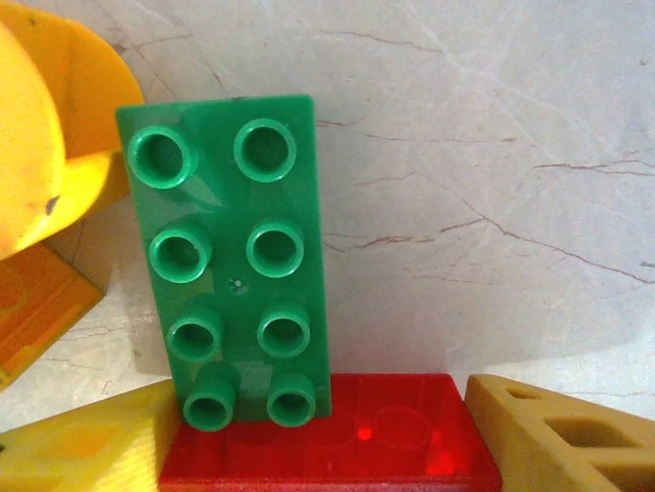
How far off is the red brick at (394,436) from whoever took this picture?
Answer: around 0.081 m
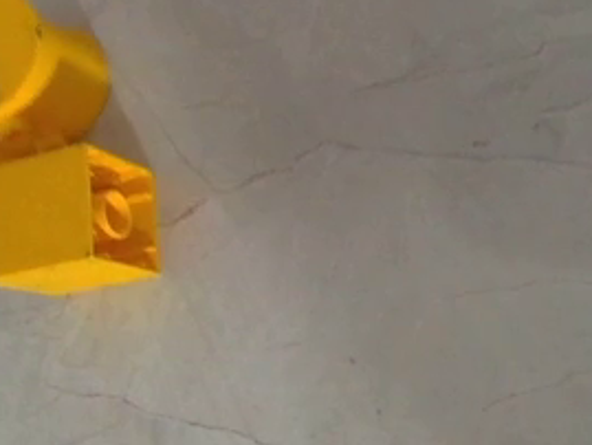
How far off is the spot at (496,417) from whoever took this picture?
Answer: around 0.203 m
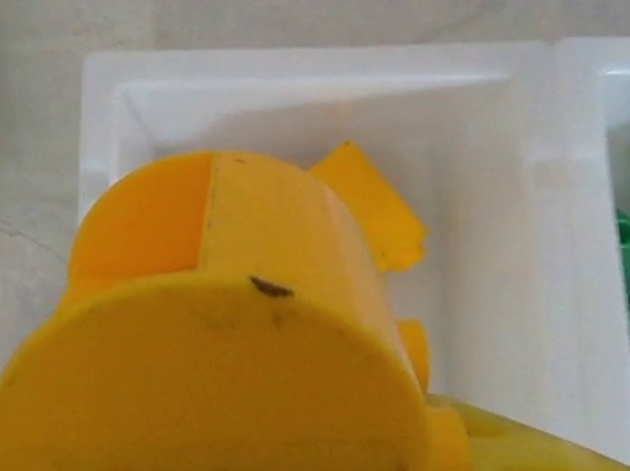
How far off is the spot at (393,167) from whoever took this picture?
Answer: around 0.246 m
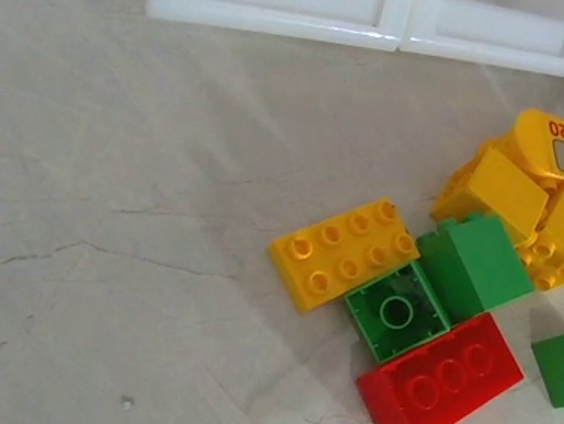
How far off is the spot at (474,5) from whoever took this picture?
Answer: around 0.294 m
